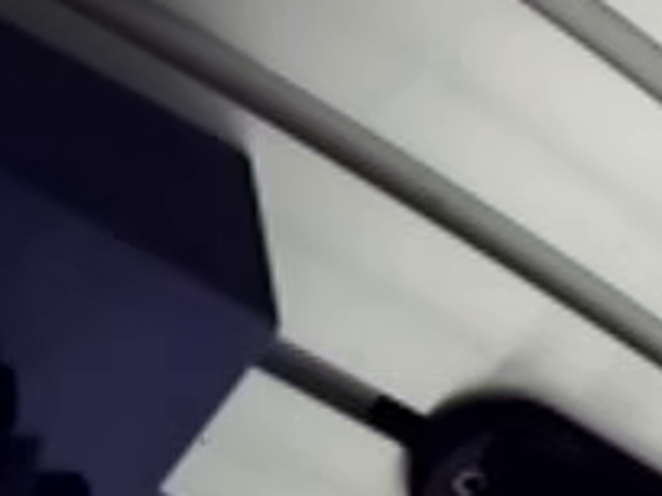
The point at (439, 79) lies at roughly 25.3 cm from the camera.
The point at (108, 309) lies at roughly 18.8 cm from the camera.
The point at (232, 254) lies at roughly 20.3 cm from the camera.
The point at (478, 338) lies at roughly 28.1 cm from the camera.
The point at (585, 397) lies at roughly 29.1 cm from the camera.
